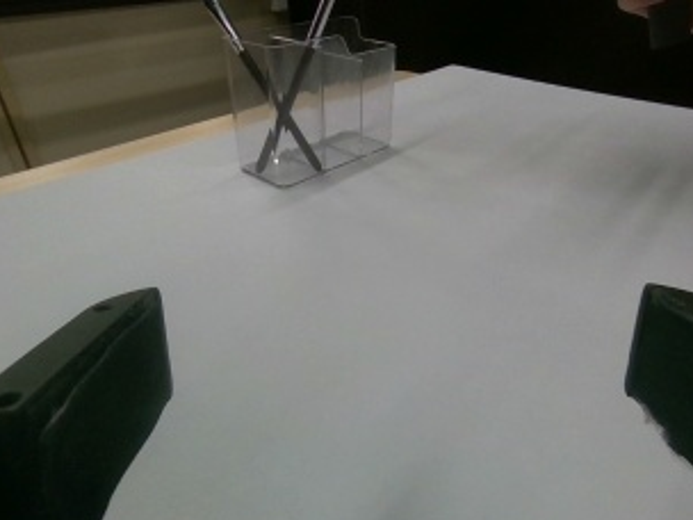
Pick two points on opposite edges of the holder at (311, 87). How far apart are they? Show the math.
Actual size ≈ 13.3 cm
Opposite edges: (232, 113), (393, 90)
Size in pixels = √((393 - 232)² + (113 - 90)²) = 163 px
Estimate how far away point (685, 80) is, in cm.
77.9
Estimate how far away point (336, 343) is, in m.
0.24
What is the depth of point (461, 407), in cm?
20.4
